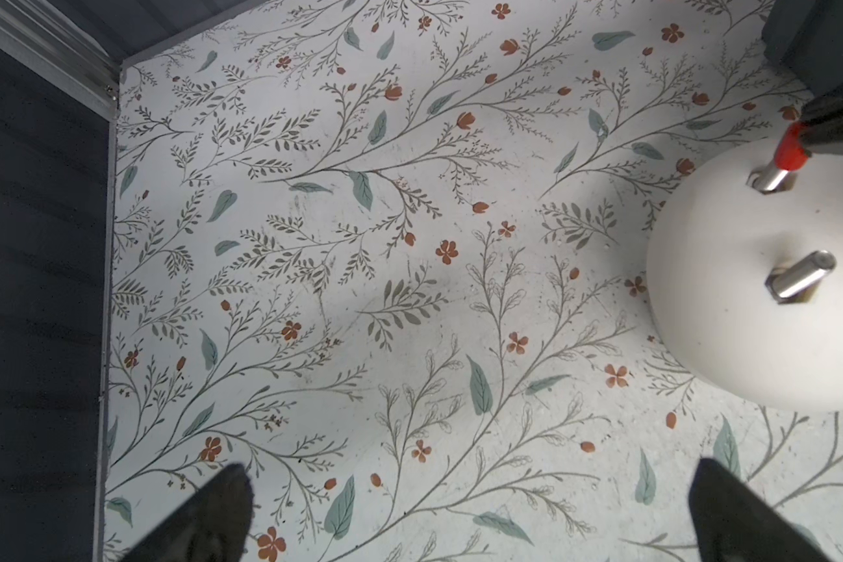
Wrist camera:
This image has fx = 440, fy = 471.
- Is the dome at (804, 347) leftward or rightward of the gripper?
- Easy: right.
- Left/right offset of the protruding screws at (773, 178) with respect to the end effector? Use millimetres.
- About 121 millimetres right.
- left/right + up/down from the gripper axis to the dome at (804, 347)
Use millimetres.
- The gripper should go 130 millimetres right and 22 millimetres down.
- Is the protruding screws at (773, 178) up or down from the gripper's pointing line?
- You'd move up.
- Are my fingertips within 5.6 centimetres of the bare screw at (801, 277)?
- no
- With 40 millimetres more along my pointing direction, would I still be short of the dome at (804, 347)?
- yes
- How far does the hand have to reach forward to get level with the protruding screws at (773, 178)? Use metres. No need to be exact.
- 0.10 metres ahead.
